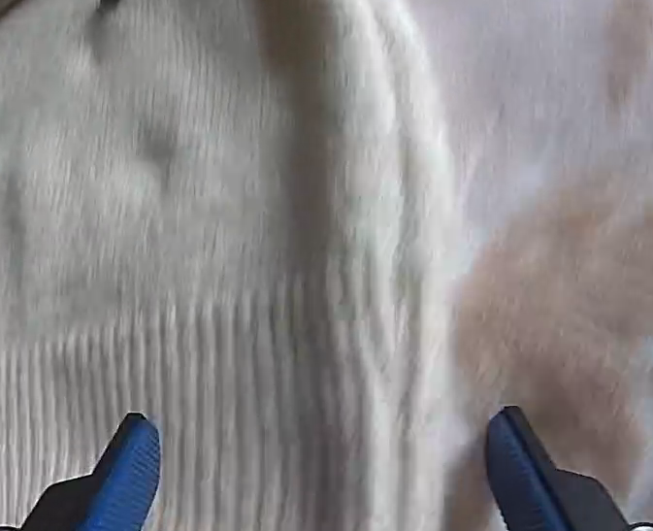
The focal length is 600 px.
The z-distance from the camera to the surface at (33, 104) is two hundred thirty millimetres.
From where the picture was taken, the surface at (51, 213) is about one hundred ninety-two millimetres away.
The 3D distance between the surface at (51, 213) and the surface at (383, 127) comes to one hundred twenty-two millimetres.
